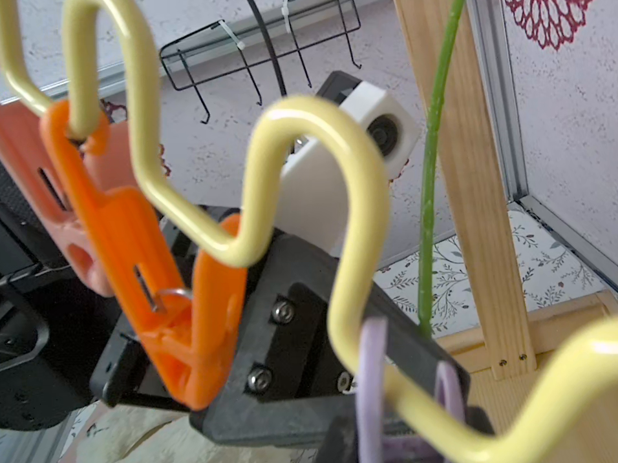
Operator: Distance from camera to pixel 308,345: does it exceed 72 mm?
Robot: Yes.
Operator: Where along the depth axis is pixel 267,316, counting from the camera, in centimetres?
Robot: 15.6 cm.
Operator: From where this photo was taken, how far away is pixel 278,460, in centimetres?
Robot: 43.9 cm.
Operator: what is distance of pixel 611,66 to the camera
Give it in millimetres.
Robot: 386 mm.
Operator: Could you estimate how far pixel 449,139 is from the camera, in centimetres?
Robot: 31.3 cm.
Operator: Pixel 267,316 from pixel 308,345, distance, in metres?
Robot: 0.017 m.
